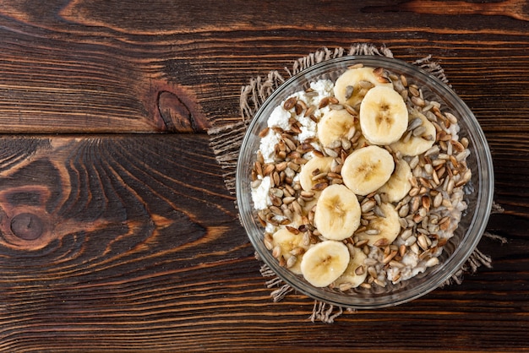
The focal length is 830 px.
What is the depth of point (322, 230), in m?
0.51
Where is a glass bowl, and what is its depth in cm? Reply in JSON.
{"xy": [471, 190], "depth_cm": 52.8}
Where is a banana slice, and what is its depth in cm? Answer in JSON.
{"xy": [383, 116], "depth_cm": 50.4}
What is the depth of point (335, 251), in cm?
51.5
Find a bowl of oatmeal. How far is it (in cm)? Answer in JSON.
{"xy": [365, 182], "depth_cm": 50.8}
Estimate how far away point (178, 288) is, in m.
0.58
